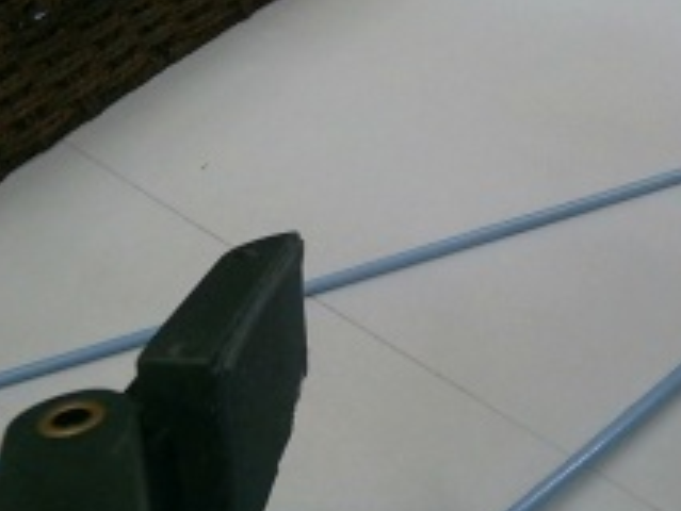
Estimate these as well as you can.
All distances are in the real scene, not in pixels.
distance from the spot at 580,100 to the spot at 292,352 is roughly 8 inches
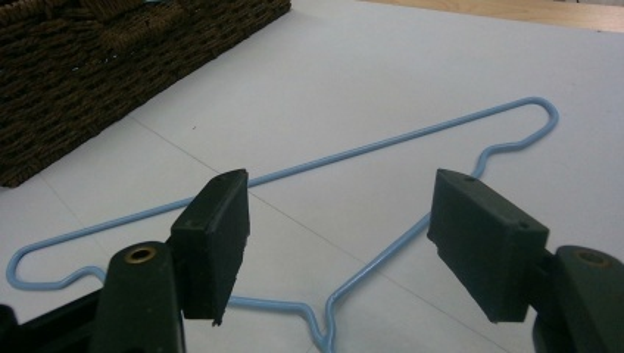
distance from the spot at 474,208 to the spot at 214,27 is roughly 14 inches
